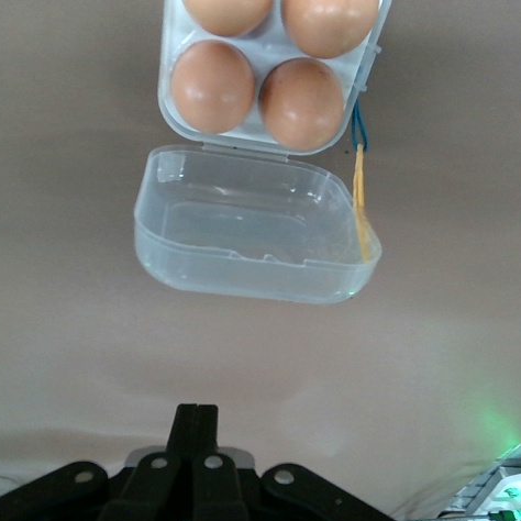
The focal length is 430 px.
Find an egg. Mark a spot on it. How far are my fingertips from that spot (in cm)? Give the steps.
Where the fingertips would meet: at (196, 429), depth ≈ 16.4 cm
Egg: at (213, 86), depth ≈ 20.0 cm
Ahead = object depth - fingertip depth = 20.0 - 16.4 = 3.6 cm
Right of the fingertips ≈ 0.6 cm
Down from the fingertips ≈ -14.8 cm
Total distance = sqrt(ahead^2 + right^2 + down^2) = sqrt(3.6^2 + 0.6^2 + (-14.8)^2) = 15.2 cm
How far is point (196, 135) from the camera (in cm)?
22.6
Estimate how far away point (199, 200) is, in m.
0.23
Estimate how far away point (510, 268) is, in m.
0.34
